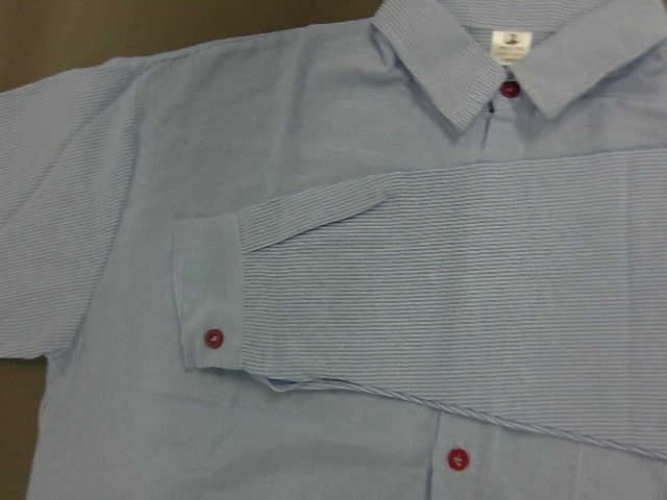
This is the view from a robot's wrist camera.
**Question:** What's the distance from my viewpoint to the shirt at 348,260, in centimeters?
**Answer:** The shirt at 348,260 sits about 32.0 centimeters away.

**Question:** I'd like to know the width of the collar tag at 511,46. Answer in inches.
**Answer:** My estimate is 1.0 inches.

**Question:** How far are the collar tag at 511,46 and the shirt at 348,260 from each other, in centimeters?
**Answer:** The distance is about 18.4 centimeters.

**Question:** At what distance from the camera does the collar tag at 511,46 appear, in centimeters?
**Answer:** 32.9 centimeters, roughly.

